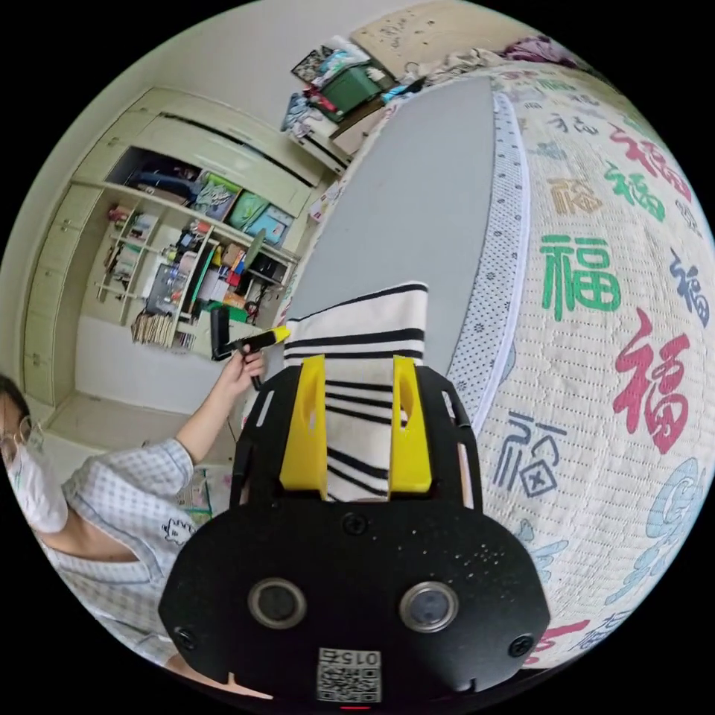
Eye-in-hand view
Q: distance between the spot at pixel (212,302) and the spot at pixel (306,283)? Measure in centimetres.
About 248 centimetres.

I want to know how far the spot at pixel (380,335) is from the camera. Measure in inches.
About 13 inches.

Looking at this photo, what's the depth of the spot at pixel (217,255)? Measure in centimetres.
About 210 centimetres.

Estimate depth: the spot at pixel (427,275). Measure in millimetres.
About 290 millimetres.

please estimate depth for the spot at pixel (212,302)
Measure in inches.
About 88 inches.

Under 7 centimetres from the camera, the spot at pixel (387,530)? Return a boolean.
True

